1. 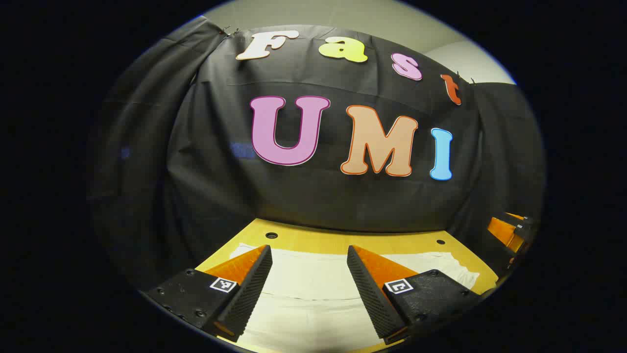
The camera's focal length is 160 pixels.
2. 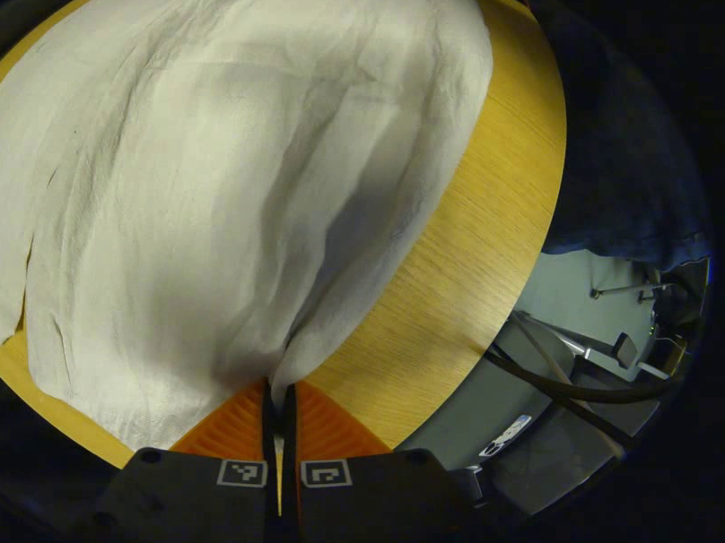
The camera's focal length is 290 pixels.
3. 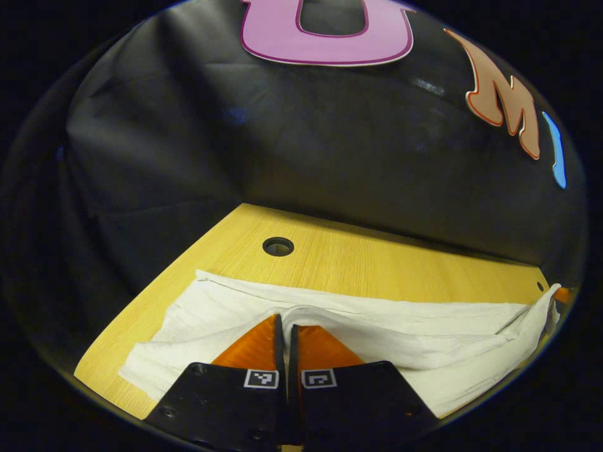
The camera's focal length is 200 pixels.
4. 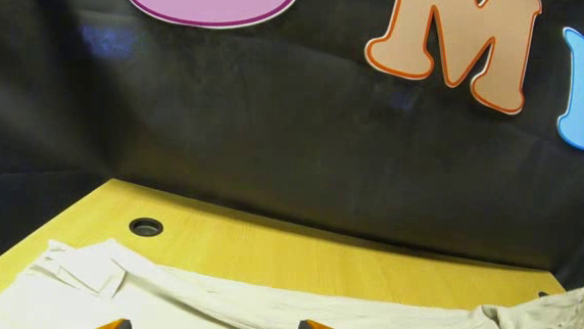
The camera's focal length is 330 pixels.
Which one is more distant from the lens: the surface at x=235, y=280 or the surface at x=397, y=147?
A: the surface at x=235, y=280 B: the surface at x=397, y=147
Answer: B
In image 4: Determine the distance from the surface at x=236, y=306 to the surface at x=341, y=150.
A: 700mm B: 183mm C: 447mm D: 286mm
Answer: D
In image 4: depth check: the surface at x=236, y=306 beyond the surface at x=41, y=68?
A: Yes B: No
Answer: B
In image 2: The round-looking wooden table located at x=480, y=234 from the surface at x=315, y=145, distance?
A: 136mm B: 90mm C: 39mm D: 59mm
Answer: B
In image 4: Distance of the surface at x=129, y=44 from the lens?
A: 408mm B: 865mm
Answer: A
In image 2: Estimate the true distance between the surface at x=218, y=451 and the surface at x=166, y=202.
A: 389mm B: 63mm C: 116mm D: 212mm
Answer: C
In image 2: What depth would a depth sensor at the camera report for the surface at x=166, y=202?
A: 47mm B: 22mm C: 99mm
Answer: C
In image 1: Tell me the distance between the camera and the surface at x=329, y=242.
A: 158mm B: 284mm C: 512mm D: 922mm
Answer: C
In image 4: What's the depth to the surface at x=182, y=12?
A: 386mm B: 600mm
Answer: A
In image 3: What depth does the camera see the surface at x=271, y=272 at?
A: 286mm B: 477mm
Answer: A
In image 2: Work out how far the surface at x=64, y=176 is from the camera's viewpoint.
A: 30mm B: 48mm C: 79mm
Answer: C
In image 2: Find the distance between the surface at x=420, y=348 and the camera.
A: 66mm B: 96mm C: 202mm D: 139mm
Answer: D
